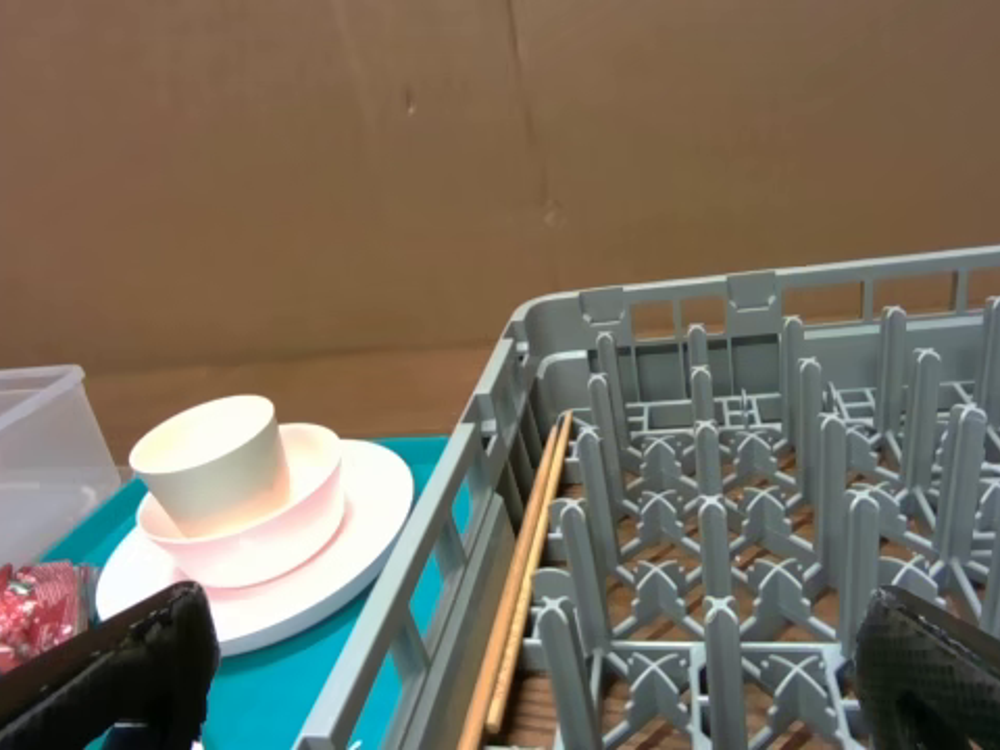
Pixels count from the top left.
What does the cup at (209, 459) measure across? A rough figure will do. Best guess: 69 mm.
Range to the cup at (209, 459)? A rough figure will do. Close to 350 mm.
